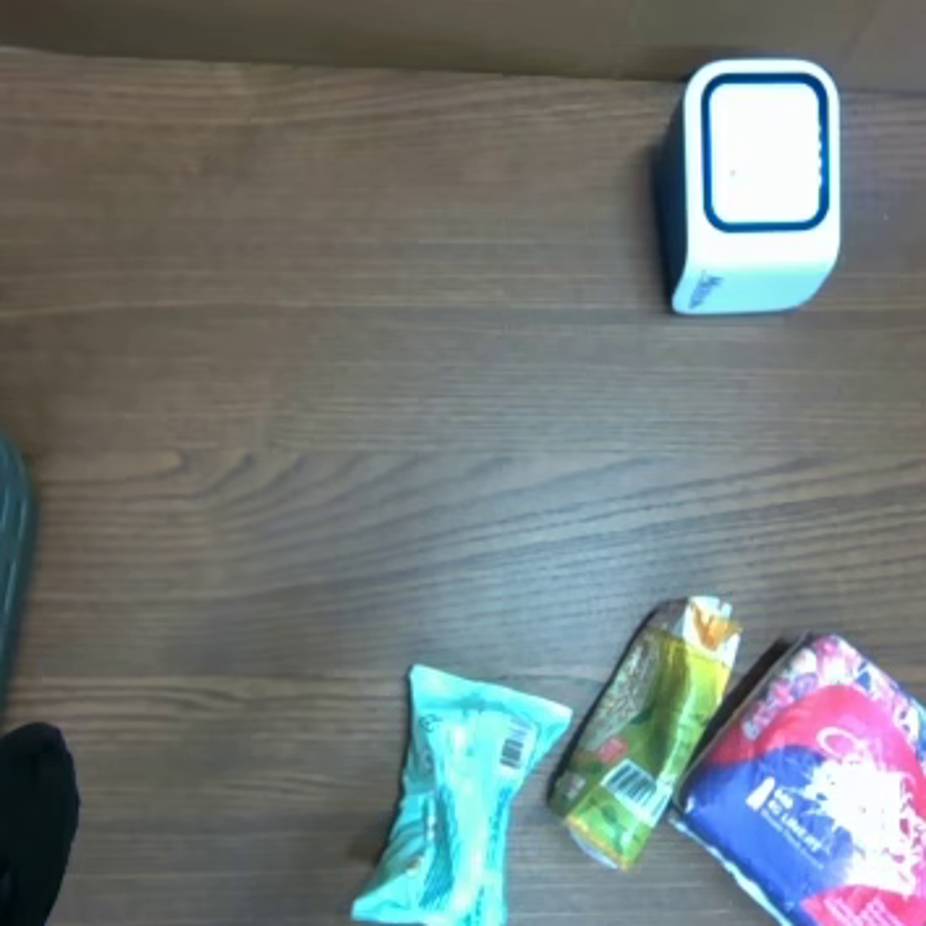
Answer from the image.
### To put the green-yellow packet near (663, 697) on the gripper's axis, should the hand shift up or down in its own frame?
Down.

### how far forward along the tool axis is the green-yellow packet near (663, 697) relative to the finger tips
26.0 centimetres.

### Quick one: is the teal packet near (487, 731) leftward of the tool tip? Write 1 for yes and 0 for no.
1

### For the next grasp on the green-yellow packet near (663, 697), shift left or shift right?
Right.

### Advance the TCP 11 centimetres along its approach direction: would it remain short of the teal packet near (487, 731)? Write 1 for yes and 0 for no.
1

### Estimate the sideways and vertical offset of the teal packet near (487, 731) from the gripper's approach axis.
Left 1.1 centimetres, down 23.4 centimetres.

